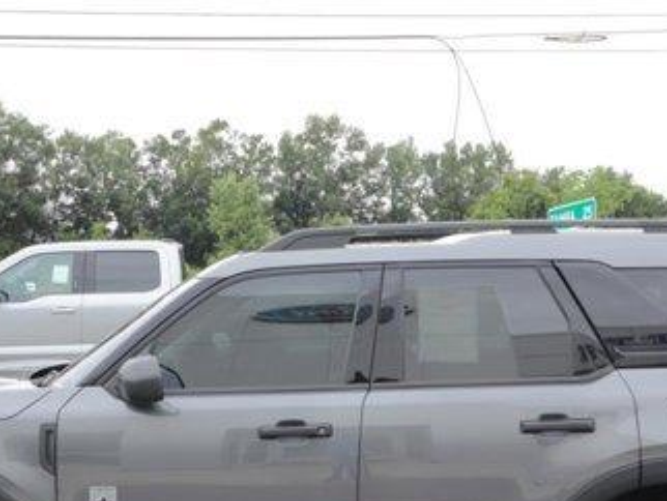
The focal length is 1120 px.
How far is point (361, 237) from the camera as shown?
479 cm

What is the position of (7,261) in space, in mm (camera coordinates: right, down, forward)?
(-3935, 139, 13466)

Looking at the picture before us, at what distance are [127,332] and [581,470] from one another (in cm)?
186

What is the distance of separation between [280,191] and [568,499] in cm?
7386

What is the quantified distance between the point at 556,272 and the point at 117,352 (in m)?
1.78

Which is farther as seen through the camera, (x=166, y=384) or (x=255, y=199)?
(x=255, y=199)

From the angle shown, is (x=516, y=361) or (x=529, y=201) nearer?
(x=516, y=361)

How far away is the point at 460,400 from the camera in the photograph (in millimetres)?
4289

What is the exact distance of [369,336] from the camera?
4414mm

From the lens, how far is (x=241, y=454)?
4216 millimetres

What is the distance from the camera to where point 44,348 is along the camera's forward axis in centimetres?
1316

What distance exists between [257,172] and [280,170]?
185cm

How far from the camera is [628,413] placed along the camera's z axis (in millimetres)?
4259

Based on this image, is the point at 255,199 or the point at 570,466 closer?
the point at 570,466

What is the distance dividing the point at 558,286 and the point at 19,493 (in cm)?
225

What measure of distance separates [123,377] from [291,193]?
73.9 meters

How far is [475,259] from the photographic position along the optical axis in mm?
4501

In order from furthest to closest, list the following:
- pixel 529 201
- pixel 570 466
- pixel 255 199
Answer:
1. pixel 255 199
2. pixel 529 201
3. pixel 570 466

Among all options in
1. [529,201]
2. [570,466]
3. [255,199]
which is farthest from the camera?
[255,199]

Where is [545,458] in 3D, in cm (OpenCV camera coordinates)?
(80, 79, 423)

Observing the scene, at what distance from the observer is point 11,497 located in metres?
4.22

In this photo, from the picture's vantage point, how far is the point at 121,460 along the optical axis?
13.8 feet

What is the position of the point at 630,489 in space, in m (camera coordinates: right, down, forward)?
(1.13, 0.91, 4.23)
